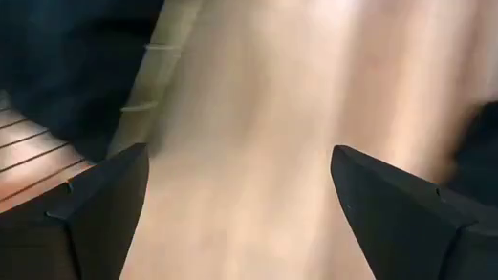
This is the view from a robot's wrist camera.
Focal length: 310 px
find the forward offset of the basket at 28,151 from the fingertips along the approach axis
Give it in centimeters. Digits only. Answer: 17.3
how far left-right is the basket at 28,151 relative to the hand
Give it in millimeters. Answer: left: 193
